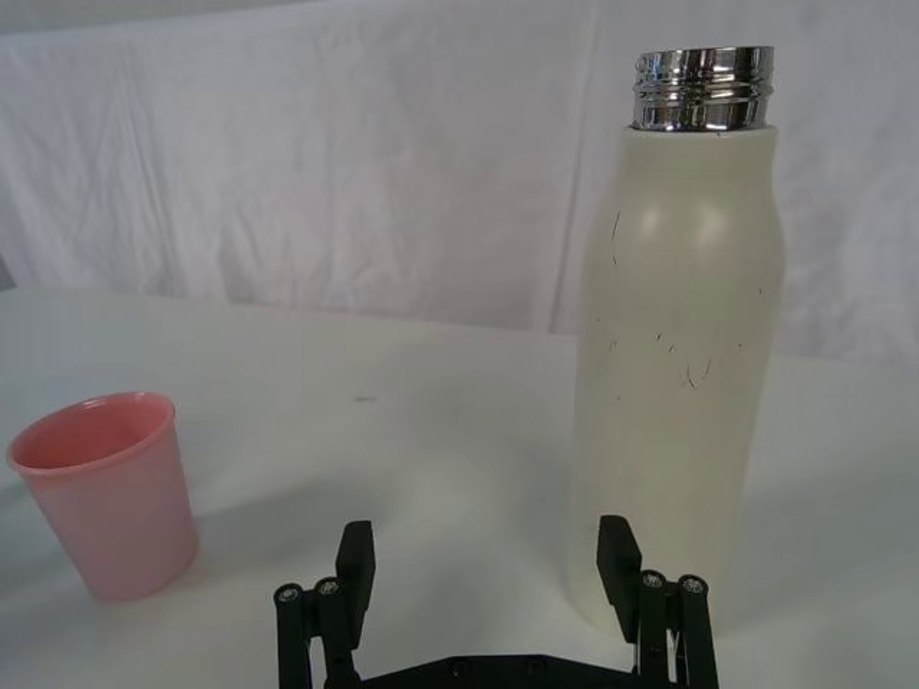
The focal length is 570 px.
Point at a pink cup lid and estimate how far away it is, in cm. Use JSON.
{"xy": [111, 493], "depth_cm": 24.5}
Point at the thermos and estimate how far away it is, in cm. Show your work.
Position in the image: (679, 345)
Edges: (579, 330), (771, 347)
Apparent size = sqrt((771 - 579)^2 + (347 - 330)^2) = 193 px
Physical size ≈ 6.4 cm
Distance from the camera = focal length * physical size / apparent size = 570 * 6.4 / 193 = 18.9 cm
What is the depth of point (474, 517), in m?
0.317
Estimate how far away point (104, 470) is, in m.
0.238
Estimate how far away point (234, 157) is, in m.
0.659
